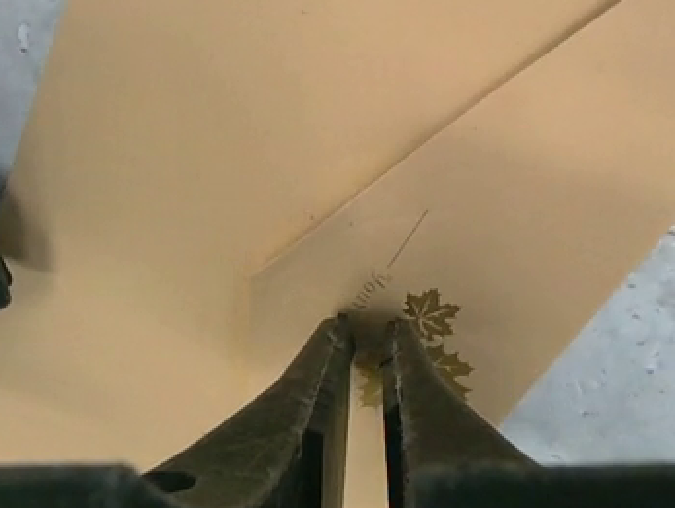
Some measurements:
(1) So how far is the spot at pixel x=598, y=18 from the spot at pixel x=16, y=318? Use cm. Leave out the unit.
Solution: 13.2
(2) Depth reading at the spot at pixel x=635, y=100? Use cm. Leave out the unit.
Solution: 12.2
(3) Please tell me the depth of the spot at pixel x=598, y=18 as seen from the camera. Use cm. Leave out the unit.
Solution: 11.7
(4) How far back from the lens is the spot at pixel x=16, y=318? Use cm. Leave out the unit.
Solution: 16.9
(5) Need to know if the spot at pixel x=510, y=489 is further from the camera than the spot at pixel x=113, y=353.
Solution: no
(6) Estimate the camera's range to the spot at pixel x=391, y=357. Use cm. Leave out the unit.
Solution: 13.0
